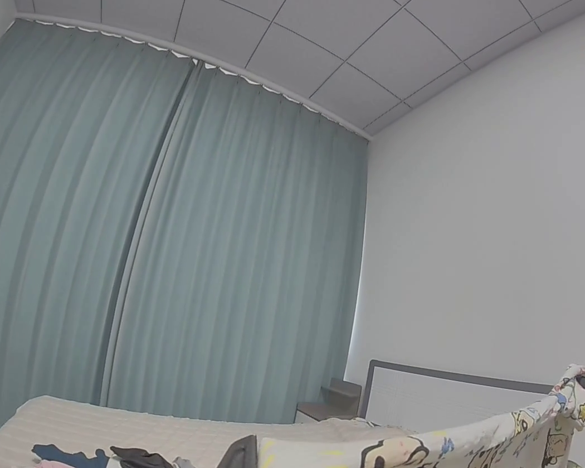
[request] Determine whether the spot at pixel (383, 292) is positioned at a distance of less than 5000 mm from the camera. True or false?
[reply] true
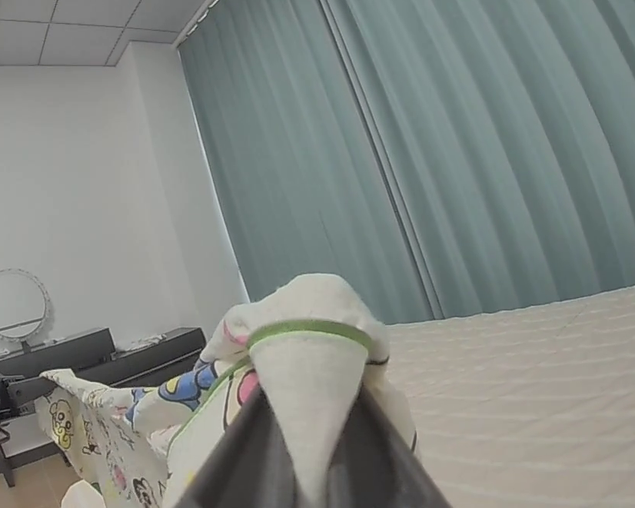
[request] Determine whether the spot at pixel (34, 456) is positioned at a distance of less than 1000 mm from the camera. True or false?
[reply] false
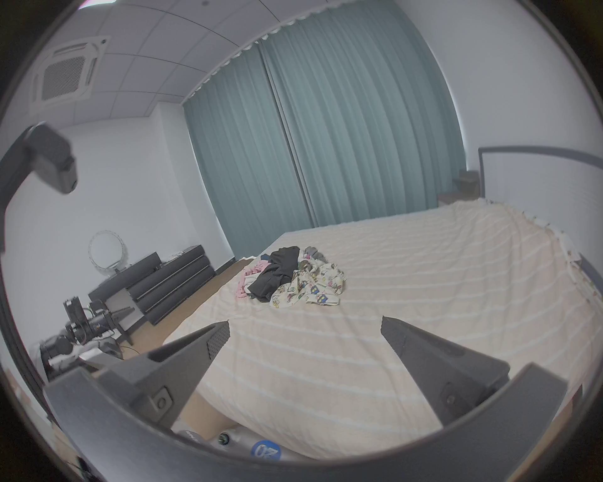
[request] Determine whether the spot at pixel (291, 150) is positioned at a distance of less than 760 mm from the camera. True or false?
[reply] false
